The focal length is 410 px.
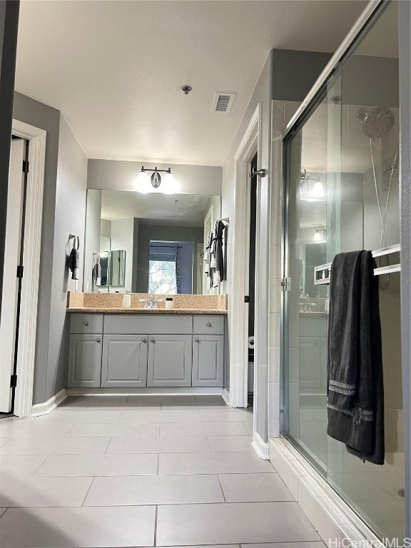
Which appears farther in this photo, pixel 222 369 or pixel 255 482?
pixel 222 369

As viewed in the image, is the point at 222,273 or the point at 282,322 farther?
the point at 222,273

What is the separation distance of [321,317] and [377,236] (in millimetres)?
575

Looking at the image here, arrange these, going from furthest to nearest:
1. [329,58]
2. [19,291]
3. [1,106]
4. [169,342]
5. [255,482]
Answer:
1. [169,342]
2. [19,291]
3. [329,58]
4. [255,482]
5. [1,106]

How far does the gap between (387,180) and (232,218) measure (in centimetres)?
244

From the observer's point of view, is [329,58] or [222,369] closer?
[329,58]

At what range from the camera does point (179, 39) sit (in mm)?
2475

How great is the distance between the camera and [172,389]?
4.04 metres

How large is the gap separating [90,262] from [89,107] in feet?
5.70

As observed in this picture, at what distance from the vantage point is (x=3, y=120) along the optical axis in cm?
119

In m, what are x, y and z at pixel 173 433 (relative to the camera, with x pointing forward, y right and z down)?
(2.81, -0.22, 1.09)

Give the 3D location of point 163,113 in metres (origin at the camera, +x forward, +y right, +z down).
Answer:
(3.42, -0.35, -1.34)

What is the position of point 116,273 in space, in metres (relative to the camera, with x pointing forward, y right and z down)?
(4.61, -1.00, 0.00)

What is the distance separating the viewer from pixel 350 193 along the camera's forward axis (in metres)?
1.68

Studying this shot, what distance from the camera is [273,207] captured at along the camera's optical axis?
97.5 inches

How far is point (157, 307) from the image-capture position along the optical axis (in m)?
4.59

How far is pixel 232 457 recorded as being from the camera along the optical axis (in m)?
2.38

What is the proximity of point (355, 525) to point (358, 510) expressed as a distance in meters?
0.07

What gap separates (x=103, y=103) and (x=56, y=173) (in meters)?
0.67

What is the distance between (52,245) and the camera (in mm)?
3326

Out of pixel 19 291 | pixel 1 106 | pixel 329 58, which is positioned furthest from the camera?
pixel 19 291

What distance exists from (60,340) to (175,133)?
216 centimetres

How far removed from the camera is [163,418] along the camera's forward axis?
3.19 metres
